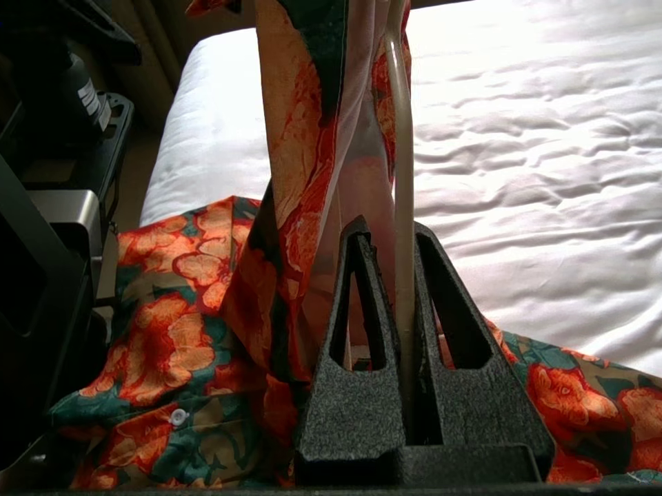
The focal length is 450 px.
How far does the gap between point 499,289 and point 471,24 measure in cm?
52.2

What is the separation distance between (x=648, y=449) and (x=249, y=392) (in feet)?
0.988

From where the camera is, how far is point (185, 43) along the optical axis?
1.501 meters

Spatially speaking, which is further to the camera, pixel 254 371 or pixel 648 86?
pixel 648 86

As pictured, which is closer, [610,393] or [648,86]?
[610,393]

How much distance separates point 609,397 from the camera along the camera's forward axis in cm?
30.8

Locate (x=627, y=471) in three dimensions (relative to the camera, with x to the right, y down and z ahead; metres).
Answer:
(0.206, 0.155, 0.291)

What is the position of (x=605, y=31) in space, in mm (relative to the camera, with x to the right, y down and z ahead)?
(447, -353, 687)

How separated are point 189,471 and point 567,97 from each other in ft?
2.054

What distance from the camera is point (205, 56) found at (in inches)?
30.04

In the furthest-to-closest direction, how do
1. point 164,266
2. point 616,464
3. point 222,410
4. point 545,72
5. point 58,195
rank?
point 545,72 → point 58,195 → point 164,266 → point 222,410 → point 616,464

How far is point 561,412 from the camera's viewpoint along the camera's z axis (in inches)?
11.84

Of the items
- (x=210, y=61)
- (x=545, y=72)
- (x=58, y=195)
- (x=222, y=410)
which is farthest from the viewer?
(x=210, y=61)

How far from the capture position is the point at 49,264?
0.431 meters

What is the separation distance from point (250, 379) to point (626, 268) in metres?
0.365

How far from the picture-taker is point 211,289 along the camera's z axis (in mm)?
430

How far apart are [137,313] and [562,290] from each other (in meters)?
0.399

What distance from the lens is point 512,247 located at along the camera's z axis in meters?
0.438

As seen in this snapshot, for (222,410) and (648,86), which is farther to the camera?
(648,86)

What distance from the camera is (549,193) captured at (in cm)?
47.9

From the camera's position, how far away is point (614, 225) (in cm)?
44.1

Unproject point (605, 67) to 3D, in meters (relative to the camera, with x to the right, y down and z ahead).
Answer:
(0.404, -0.267, 0.624)

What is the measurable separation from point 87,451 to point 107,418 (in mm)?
45
